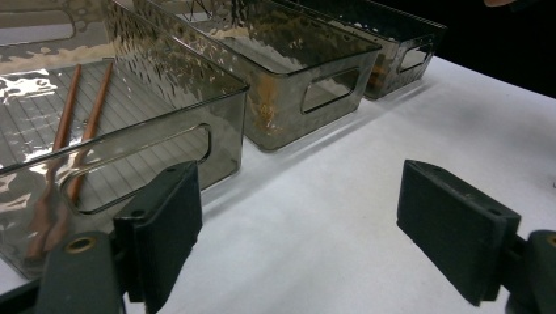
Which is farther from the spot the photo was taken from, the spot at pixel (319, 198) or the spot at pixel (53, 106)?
The spot at pixel (53, 106).
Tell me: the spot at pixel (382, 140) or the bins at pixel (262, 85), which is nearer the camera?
The bins at pixel (262, 85).
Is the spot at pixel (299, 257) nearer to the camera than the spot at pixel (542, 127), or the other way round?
The spot at pixel (299, 257).
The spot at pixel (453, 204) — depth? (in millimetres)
~76 mm.
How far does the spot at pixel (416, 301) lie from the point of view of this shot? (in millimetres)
~168 mm.
